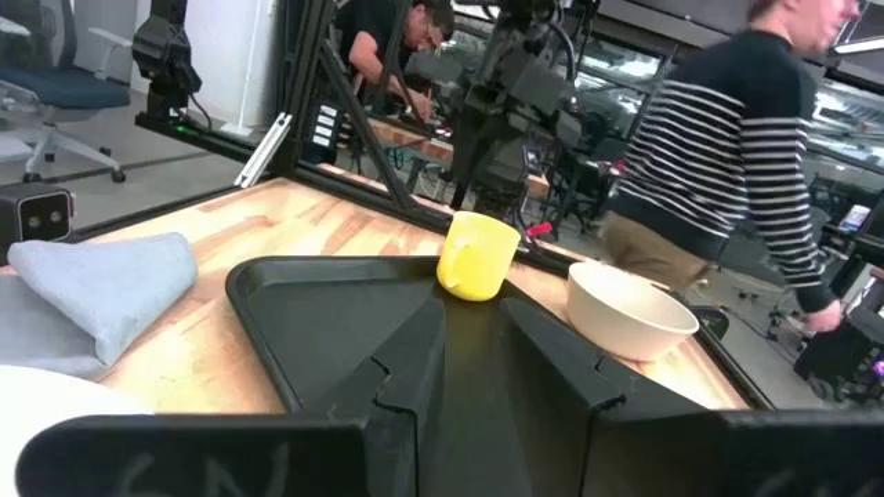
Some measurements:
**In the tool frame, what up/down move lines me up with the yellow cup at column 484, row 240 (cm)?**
It's 12.2 centimeters down in the gripper's frame.

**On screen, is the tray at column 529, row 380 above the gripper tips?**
No.

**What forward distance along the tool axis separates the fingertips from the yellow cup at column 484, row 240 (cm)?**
The yellow cup at column 484, row 240: 39.0 centimeters.

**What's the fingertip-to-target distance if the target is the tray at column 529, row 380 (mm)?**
About 28 millimeters from the tray at column 529, row 380.

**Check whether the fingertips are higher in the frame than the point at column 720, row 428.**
Yes.

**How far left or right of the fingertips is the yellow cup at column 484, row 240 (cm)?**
Looks like 4.0 centimeters to the right.

